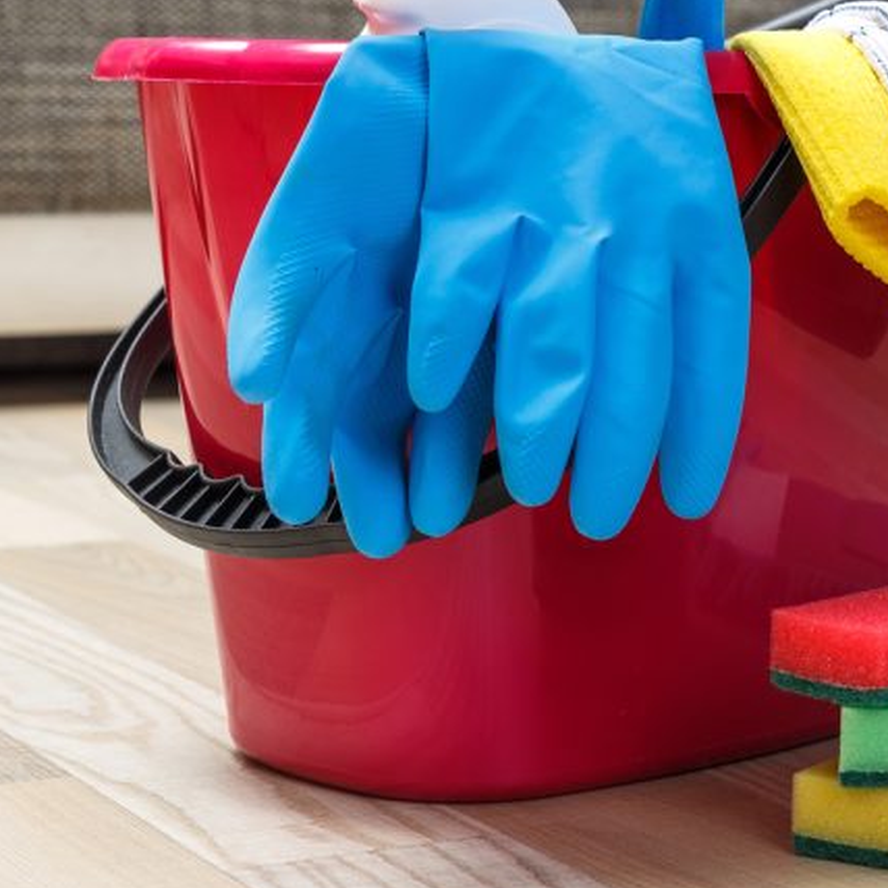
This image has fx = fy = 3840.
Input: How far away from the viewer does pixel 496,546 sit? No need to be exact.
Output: 1.5 metres
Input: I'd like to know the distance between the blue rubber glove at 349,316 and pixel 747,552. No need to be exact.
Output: 0.2 metres
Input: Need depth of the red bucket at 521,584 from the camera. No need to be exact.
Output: 1.5 metres
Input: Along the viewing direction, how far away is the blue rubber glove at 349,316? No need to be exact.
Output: 1.4 metres
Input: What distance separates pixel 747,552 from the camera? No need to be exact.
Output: 1.6 metres
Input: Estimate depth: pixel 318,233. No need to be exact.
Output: 1.4 metres
